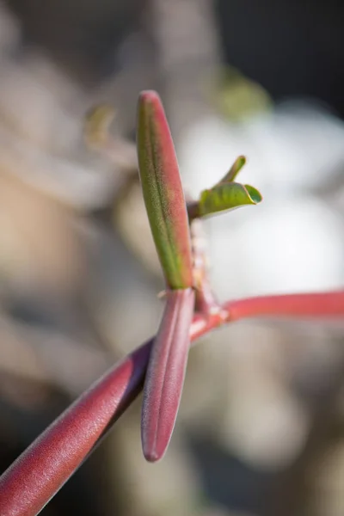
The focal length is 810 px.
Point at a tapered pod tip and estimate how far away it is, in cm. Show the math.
Location: (162, 192)
Opposite edges: (147, 90), (180, 288)
Apparent size = sqrt((180 - 147)**2 + (288 - 90)**2) = 201 px
Actual size ~ 4.8 cm
Distance = focal length * actual size / apparent size = 810 * 4.8 / 201 = 19.3 cm
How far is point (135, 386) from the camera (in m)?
0.20
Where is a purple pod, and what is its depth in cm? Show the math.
Location: (167, 374)
Opposite edges: (150, 460), (182, 290)
Apparent size = sqrt((182 - 150)**2 + (460 - 290)**2) = 173 px
Actual size ~ 4.2 cm
Distance = focal length * actual size / apparent size = 810 * 4.2 / 173 = 19.7 cm
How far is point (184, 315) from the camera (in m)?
0.21
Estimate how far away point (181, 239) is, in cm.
20.3
